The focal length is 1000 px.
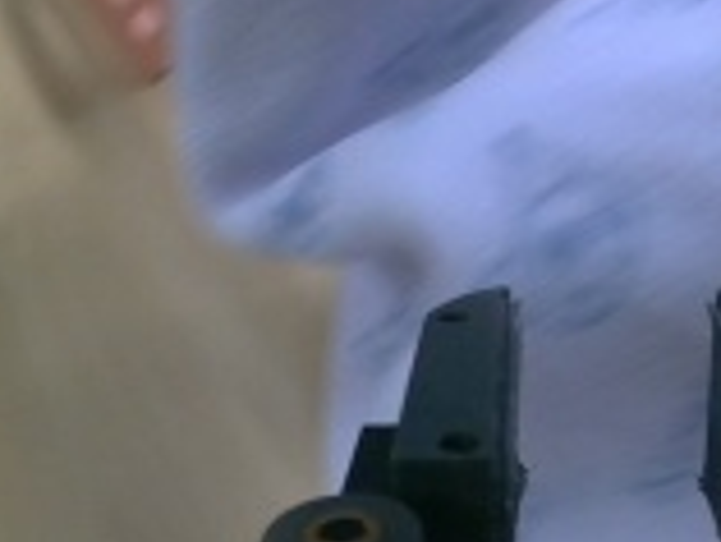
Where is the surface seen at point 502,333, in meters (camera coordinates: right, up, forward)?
(0.014, -0.006, 0.095)

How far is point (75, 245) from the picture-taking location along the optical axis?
349mm

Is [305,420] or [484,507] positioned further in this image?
[305,420]

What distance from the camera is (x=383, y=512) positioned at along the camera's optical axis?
71 millimetres

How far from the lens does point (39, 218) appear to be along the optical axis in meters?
0.371

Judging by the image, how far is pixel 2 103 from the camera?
0.447 m

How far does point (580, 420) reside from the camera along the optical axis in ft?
0.586

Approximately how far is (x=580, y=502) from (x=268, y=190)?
0.295ft

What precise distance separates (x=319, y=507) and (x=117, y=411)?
0.724ft

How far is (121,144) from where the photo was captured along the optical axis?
383 mm

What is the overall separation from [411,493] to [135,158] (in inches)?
12.35

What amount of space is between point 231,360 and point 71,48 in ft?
0.763

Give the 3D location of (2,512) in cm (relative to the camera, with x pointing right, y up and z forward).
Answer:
(-9.1, -6.3, 27.5)

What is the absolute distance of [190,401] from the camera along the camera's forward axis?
0.896 ft

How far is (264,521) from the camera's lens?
0.772 feet

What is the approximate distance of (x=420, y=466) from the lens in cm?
7.4

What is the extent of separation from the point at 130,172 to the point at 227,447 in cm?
14.3

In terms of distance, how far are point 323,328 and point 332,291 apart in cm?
1.3

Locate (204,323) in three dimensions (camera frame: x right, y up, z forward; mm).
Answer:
(-43, -15, 293)
